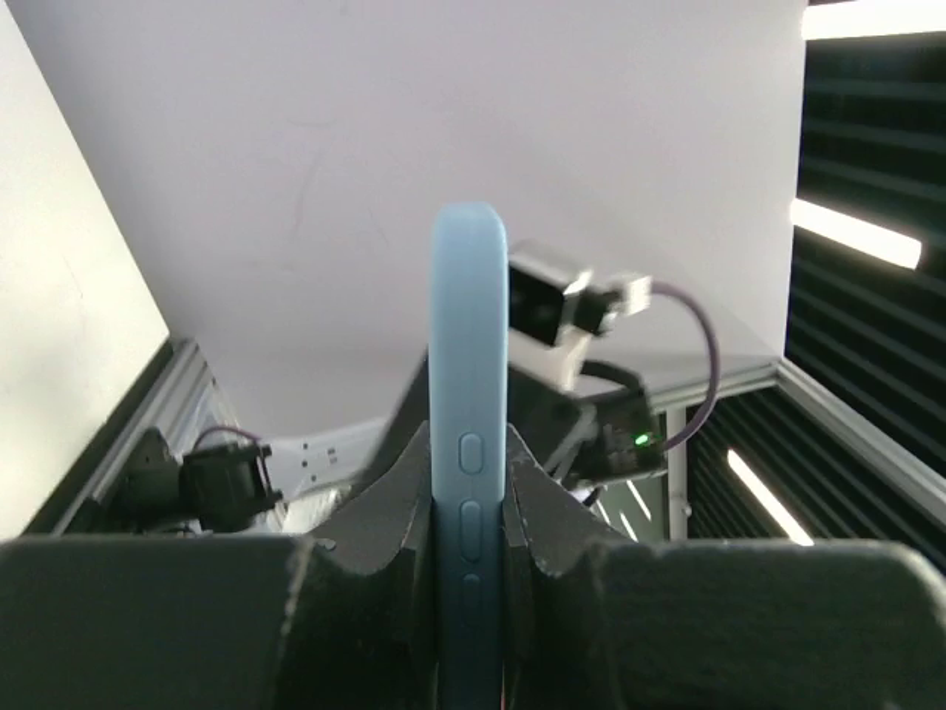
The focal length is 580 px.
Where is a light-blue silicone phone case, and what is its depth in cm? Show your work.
Pixel: (470, 258)
Edges: (432, 456), (504, 456)
Span in pixels = 504 − 432 = 72 px
Physical span ≈ 1.2 cm
Distance = focal length × physical span / span in pixels = 580 × 1.2 / 72 = 9.7 cm
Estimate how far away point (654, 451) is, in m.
0.334
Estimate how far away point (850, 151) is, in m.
2.401
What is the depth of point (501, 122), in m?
0.751
